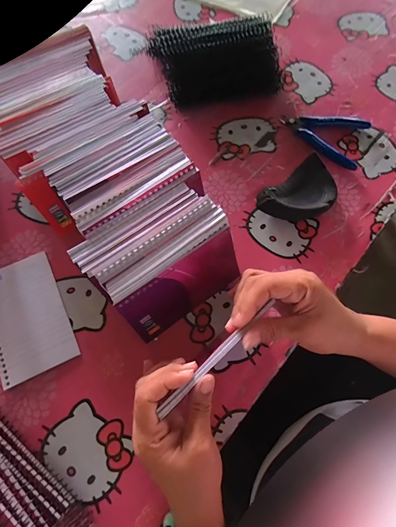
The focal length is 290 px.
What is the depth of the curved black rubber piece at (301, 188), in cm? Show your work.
Edge pixels: (256, 208), (321, 161)
Physical size across the view ≈ 10.1 cm
Size in the image = √((321 - 256)² + (208 - 161)²) = 80 px
Depth = focal length · physical size / size in the image = 290 · 10.1 / 80 = 36.6 cm
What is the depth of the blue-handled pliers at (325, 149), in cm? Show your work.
Edge pixels: (281, 120), (371, 126)
Physical size across the view ≈ 12.6 cm
Size in the image = √((371 - 281)² + (126 - 120)²) = 90 px
Depth = focal length · physical size / size in the image = 290 · 12.6 / 90 = 40.6 cm
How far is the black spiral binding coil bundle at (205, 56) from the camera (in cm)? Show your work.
Edge pixels: (145, 52), (272, 35)
Physical size across the view ≈ 18.1 cm
Size in the image = √((272 - 145)² + (52 - 35)²) = 128 px
Depth = focal length · physical size / size in the image = 290 · 18.1 / 128 = 41.0 cm
